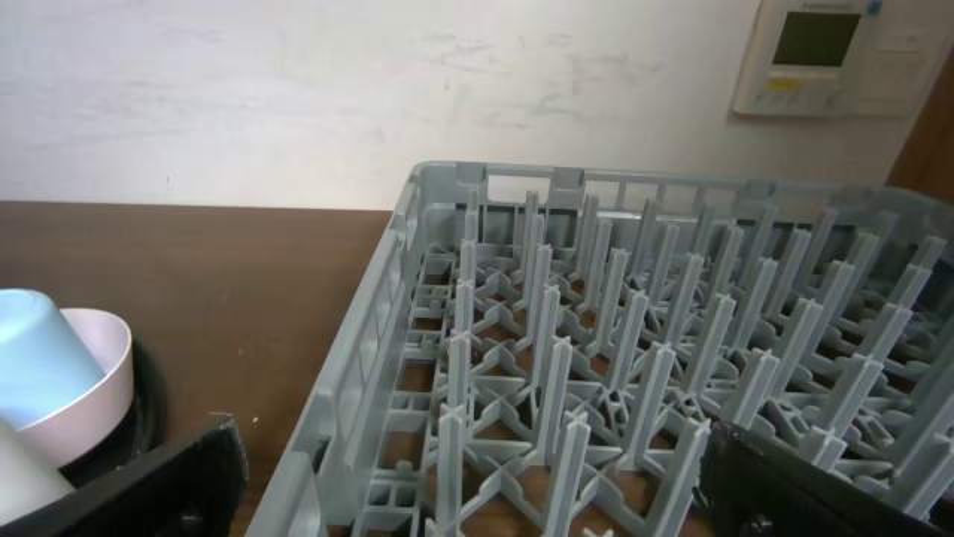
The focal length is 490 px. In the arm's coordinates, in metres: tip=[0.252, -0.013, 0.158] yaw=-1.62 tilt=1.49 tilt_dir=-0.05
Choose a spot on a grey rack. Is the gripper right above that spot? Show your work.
Grey rack: pixel (664, 255)
Where the gripper would land: below the picture
Gap right in the picture ≈ 0.172 m
Gap up in the picture ≈ 0.319 m
Picture right, in the arm's axes = (cos(yaw), sin(yaw)) = (cos(-1.62), sin(-1.62)) = (-0.049, -0.999)
Picture up, in the arm's axes = (-sin(yaw), cos(yaw)) = (0.999, -0.049)
Move = gap right × picture right + gap up × picture up = 0.172 × (-0.049, -0.999) + 0.319 × (0.999, -0.049) = (0.310, -0.187) m
New position = tip + move = (0.252, -0.013) + (0.310, -0.187) = (0.562, -0.200) m
Distance to move = √(0.310² + (-0.187)²) = 0.362 m
Lined up (within 0.02 m)? 0.362 ≥ 0.02, so no
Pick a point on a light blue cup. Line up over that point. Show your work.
Light blue cup: pixel (51, 372)
Where the gripper would land: below the picture
Gap right in the picture ≈ -0.228 m
Gap up in the picture ≈ 0.132 m
Picture right, in the arm's axes = (cos(yaw), sin(yaw)) = (cos(-1.62), sin(-1.62)) = (-0.049, -0.999)
Picture up, in the arm's axes = (-sin(yaw), cos(yaw)) = (0.999, -0.049)
Move = gap right × picture right + gap up × picture up = -0.228 × (-0.049, -0.999) + 0.132 × (0.999, -0.049) = (0.143, 0.221) m
New position = tip + move = (0.252, -0.013) + (0.143, 0.221) = (0.395, 0.208) m
Distance to move = √(0.143² + 0.221²) = 0.263 m
Lined up to begin with (within 0.02 m)? 0.263 ≥ 0.02, so no
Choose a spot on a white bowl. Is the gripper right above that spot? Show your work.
White bowl: pixel (67, 433)
Where the gripper would land: below the picture
Gap right in the picture ≈ -0.218 m
Gap up in the picture ≈ 0.116 m
Picture right, in the arm's axes = (cos(yaw), sin(yaw)) = (cos(-1.62), sin(-1.62)) = (-0.049, -0.999)
Picture up, in the arm's axes = (-sin(yaw), cos(yaw)) = (0.999, -0.049)
Move = gap right × picture right + gap up × picture up = -0.218 × (-0.049, -0.999) + 0.116 × (0.999, -0.049) = (0.127, 0.212) m
New position = tip + move = (0.252, -0.013) + (0.127, 0.212) = (0.379, 0.199) m
Distance to move = √(0.127² + 0.212²) = 0.247 m
Lined up (within 0.02 m)? 0.247 ≥ 0.02, so no
